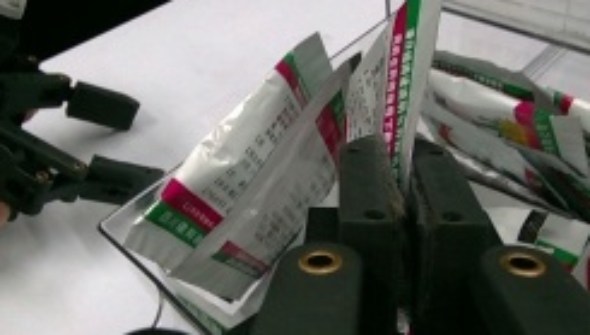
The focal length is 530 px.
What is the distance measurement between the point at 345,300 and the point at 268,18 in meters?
0.418

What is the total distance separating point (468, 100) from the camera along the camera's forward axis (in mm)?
192

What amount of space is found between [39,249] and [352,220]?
26.5 centimetres

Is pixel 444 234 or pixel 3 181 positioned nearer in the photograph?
pixel 444 234

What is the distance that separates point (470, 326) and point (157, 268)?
9.9 cm

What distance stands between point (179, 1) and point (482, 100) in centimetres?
39.2

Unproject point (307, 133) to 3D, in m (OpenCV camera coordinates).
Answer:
(0.004, -0.010, 0.162)

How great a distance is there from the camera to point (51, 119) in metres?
0.392

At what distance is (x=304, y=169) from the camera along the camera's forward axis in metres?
0.172

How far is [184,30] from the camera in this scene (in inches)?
18.20

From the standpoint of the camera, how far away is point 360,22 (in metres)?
0.422

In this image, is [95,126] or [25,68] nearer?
[25,68]

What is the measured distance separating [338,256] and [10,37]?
24.2cm

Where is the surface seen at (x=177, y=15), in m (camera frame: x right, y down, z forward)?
(-0.105, -0.138, 0.486)

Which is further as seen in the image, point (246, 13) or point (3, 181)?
point (246, 13)

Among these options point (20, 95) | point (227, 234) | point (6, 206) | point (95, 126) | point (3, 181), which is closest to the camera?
point (227, 234)

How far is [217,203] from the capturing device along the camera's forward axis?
6.47 inches

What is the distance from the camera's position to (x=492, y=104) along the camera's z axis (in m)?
0.184

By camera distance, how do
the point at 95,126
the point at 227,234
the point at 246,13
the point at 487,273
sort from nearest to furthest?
the point at 487,273 → the point at 227,234 → the point at 95,126 → the point at 246,13

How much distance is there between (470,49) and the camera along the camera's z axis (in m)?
0.194

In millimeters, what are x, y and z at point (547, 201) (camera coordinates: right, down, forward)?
(82, 11, 161)

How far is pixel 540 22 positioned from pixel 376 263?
13.3 centimetres

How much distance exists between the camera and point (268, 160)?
153mm
